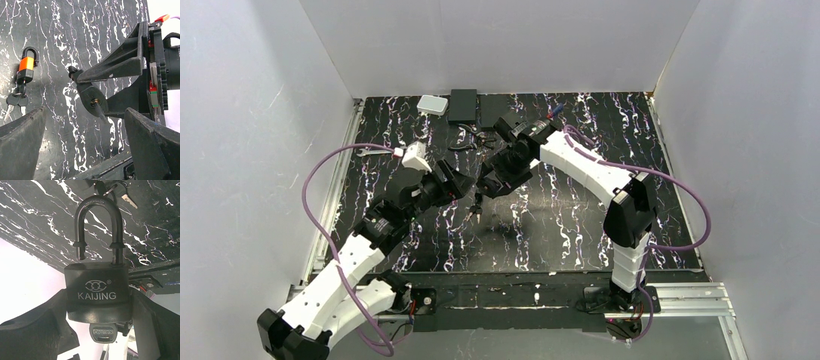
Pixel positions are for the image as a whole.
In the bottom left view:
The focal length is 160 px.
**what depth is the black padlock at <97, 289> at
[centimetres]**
12.9

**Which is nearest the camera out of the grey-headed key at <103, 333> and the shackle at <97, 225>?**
grey-headed key

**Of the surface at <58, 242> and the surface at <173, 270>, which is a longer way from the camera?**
surface at <58, 242>

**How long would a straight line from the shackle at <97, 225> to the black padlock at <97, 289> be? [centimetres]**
22.2

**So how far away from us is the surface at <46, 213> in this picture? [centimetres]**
35.5

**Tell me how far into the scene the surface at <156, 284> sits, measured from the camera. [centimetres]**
44.6

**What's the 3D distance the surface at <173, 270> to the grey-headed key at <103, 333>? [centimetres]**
29.2

